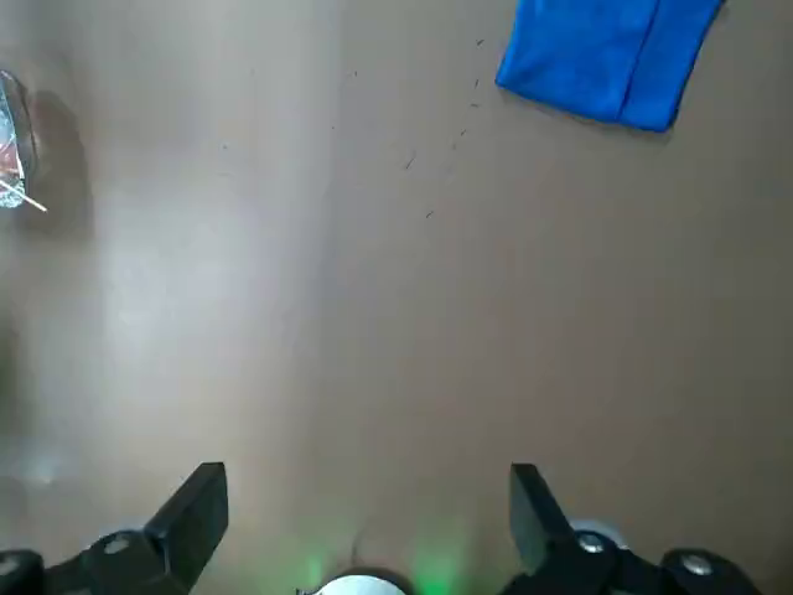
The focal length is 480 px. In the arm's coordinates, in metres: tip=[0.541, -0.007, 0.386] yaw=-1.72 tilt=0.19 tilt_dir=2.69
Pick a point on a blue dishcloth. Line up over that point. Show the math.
Blue dishcloth: pixel (607, 61)
Spot straight below the gripper: (411, 247)
Offset right in the picture ~ 0.182 m
Offset up in the picture ~ 0.179 m
Picture right, in the arm's axes = (cos(yaw), sin(yaw)) = (cos(-1.72), sin(-1.72)) = (-0.149, -0.989)
Picture up, in the arm's axes = (-sin(yaw), cos(yaw)) = (0.989, -0.149)
Move = offset right * picture right + offset up * picture up = 0.182 * (-0.149, -0.989) + 0.179 * (0.989, -0.149) = (0.150, -0.207) m
Target = tip + move = (0.541, -0.007) + (0.150, -0.207) = (0.691, -0.214) m
Distance to move = sqrt(0.150**2 + (-0.207)**2) = 0.256 m
Already lined up (within 0.02 m)? 0.256 >= 0.02, so no
